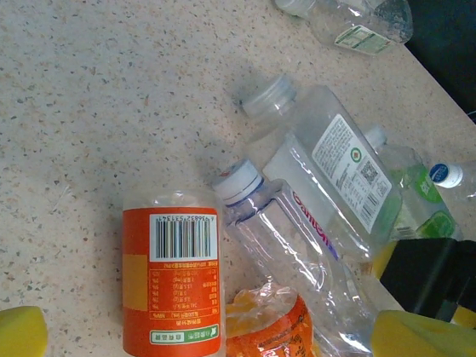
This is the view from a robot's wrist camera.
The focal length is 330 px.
Q1. Reading the image line by line, starting at the top like a page of text, which of the crushed orange bottle seen at (284, 353) or the orange label seen at (171, 285) comes later?
A1. The crushed orange bottle.

Q2. If the photo were a map with north at the top, would the orange label seen at (171, 285) be north of the crushed orange bottle seen at (284, 353)?
A2. Yes.

Q3. In standard image pixel coordinates, would the check x(the crushed orange bottle seen at (284, 353)) < x(the orange label seen at (171, 285)) pass?
A3. No.

Q4. If the arm must stay on the far side of the crushed orange bottle seen at (284, 353) from the orange label seen at (171, 285), which side of the crushed orange bottle seen at (284, 353) should it be on, left or right?
A4. Right.

